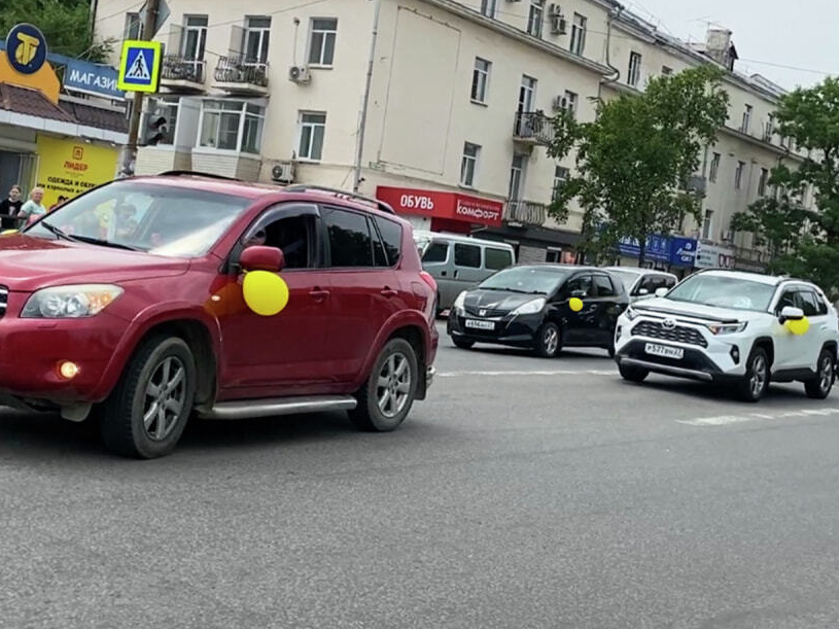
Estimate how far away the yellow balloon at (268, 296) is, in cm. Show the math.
Edges: (242, 293), (289, 293)
Physical size: about 29.6 cm
Size in pixels = 289 - 242 = 47 px
Focal length: about 1270 px
Distance = focal length * physical size / size in pixels = 1270 * 29.6 / 47 = 799.8 cm
